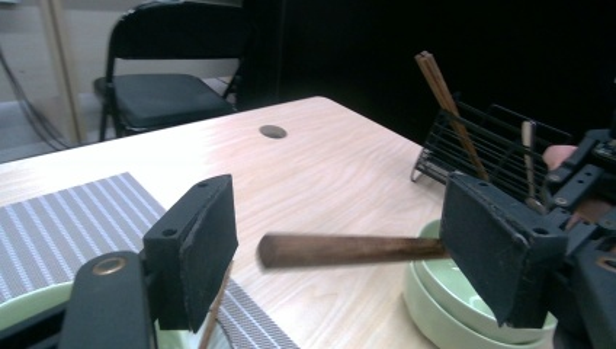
Range to the spot at 74,79?
1.28 m
i need the depth for the spot at 15,154
1.25 m
Is the spot at 263,327 more distant from the camera than 0.36 m? Answer yes or no.
No
What's the additional depth of the spot at 310,42 compared with the spot at 472,63?
0.46 m
distance camera the spot at 61,89
1.27 m
